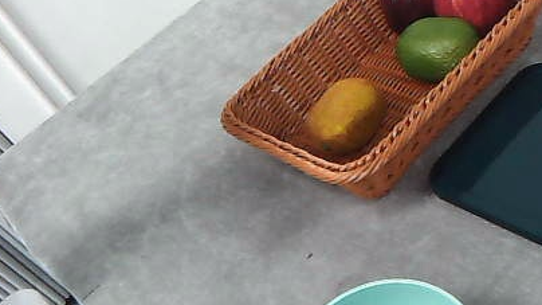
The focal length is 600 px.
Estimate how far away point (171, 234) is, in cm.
55.7
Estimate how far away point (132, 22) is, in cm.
145.6
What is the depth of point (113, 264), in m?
0.557
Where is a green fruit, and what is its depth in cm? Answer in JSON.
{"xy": [432, 45], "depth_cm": 51.2}
